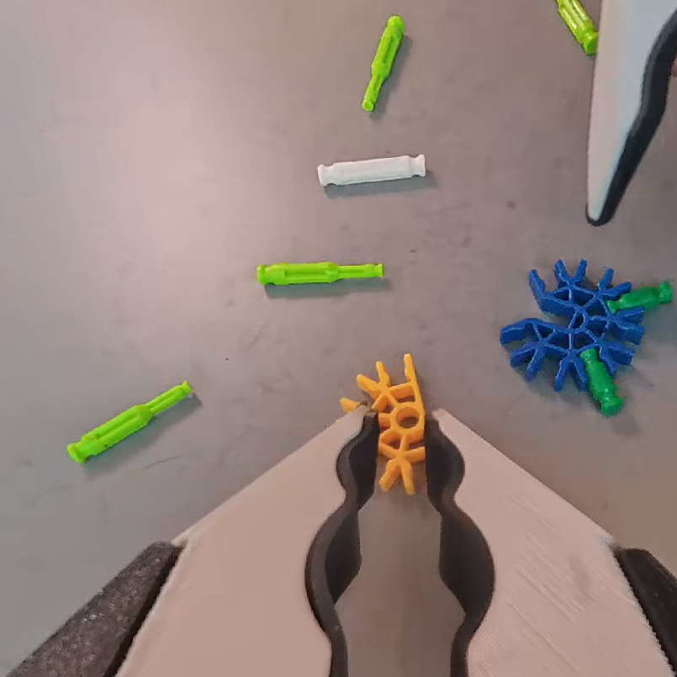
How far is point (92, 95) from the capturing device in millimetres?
275

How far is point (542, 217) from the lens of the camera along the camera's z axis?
20.8 centimetres

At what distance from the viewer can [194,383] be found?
203 millimetres

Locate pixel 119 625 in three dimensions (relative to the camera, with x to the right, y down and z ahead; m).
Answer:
(-0.027, 0.036, 0.081)

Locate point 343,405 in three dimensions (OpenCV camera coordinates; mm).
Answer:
(2, 21, 183)

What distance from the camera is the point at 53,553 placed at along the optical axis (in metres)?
0.182

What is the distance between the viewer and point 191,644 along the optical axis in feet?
0.252

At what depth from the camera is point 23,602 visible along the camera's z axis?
176mm

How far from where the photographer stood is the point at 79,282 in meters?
0.231

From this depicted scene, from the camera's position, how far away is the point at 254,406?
19.4 centimetres

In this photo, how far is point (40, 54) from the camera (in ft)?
0.963
